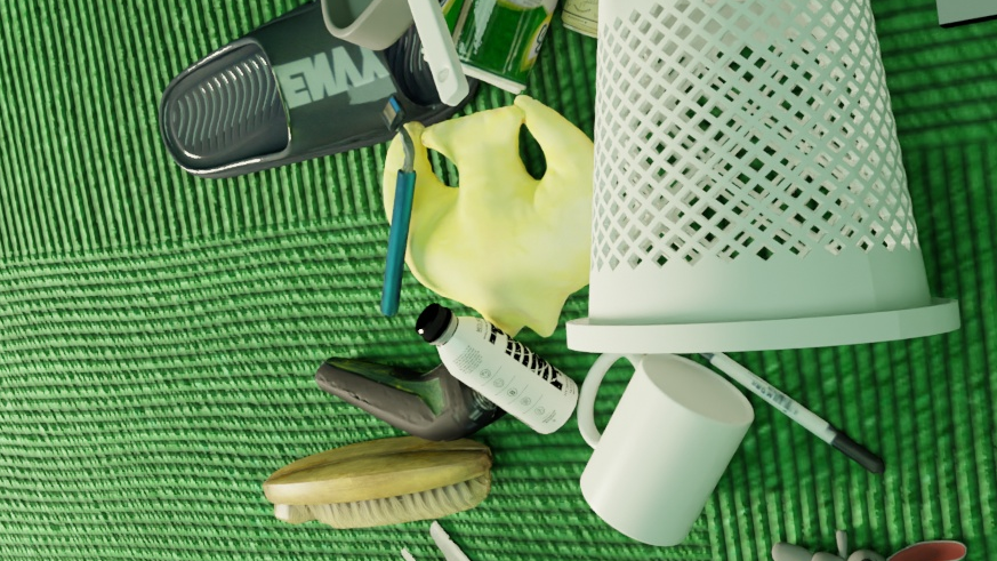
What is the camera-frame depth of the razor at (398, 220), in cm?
66.7
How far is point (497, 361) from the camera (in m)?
0.65
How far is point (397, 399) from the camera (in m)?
0.70
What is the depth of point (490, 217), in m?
0.64
